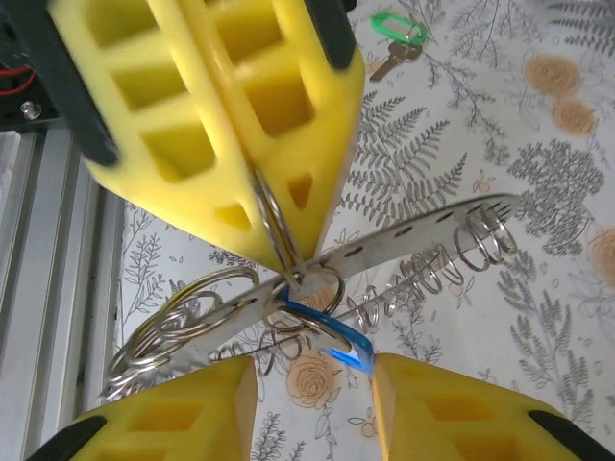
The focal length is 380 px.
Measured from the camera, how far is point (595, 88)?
0.892ft

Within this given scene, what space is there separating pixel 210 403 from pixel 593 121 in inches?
12.21

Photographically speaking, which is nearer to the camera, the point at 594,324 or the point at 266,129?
the point at 266,129

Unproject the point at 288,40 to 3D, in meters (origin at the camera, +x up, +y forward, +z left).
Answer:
(0.032, 0.062, 0.004)

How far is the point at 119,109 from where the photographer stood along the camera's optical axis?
0.061 m

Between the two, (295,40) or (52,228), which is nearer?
(295,40)

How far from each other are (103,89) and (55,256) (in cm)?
23.3

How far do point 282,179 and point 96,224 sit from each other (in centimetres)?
24.0

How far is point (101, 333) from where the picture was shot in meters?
0.225

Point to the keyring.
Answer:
(430, 272)

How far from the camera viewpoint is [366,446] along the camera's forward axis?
0.191 meters

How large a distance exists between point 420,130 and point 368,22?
0.117m

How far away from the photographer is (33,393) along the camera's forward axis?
21.3 centimetres

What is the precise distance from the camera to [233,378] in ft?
0.251

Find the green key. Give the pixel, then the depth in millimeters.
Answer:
[394, 29], 308 millimeters

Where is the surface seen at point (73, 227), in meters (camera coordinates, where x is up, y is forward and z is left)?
(0.002, 0.254, 0.162)

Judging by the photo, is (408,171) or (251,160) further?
(408,171)

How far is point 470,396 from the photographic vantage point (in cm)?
7.0

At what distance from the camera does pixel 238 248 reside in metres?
0.068
